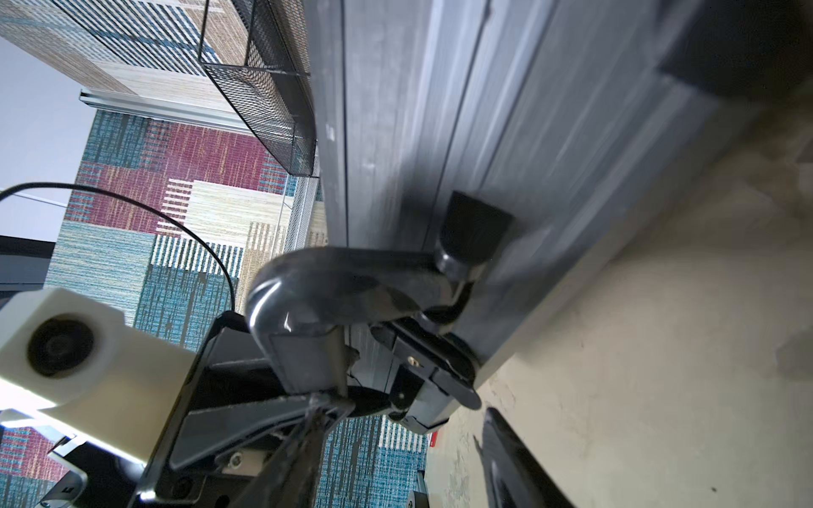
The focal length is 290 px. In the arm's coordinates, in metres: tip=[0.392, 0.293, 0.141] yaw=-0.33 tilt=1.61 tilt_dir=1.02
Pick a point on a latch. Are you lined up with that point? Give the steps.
Latch: pixel (429, 367)
Going straight down, the gripper lands at: (763, 473)
Error right in the image ≈ 0.000 m
Error up in the image ≈ 0.028 m
Image right, in the arm's axes = (cos(yaw), sin(yaw)) = (cos(-0.33), sin(-0.33)) = (0.946, -0.324)
Image up, in the arm's axes = (-sin(yaw), cos(yaw)) = (0.324, 0.946)
Move = error right · image right + error up · image up = 0.000 · (0.946, -0.324) + 0.028 · (0.324, 0.946) = (0.009, 0.026) m
Goal = tip + move = (0.392, 0.293) + (0.009, 0.026) = (0.401, 0.319) m
Distance to move = √(0.009² + 0.026²) = 0.028 m
Lined up (within 0.02 m)? 0.028 ≥ 0.02, so no
